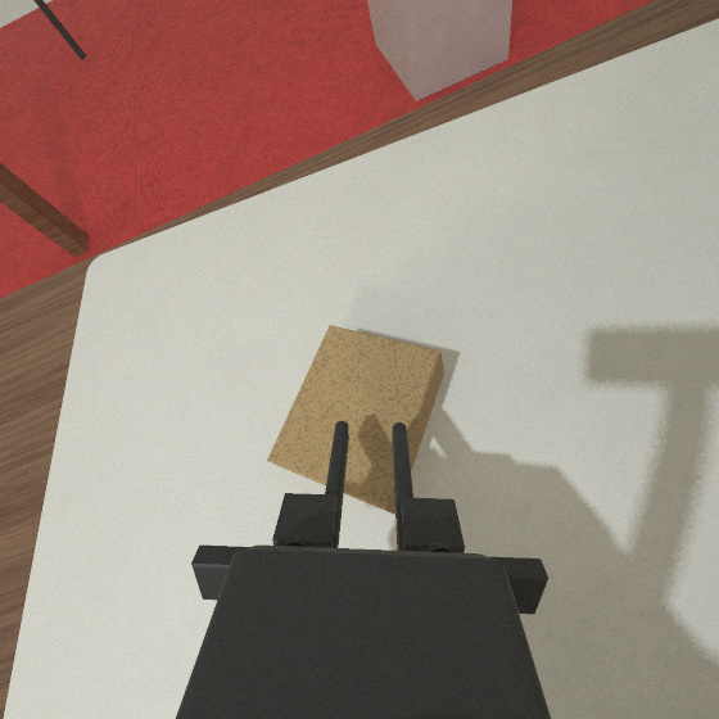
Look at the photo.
* **closer one (the spot at <311, 123>, the box at <370, 405>):** The box at <370, 405>.
* **camera range to the spot at <456, 313>:** 0.2 metres.
* **depth of the spot at <346, 103>:** 1.5 metres.
* **measured distance the box at <370, 405> to the spot at <193, 77>:** 2.3 metres.
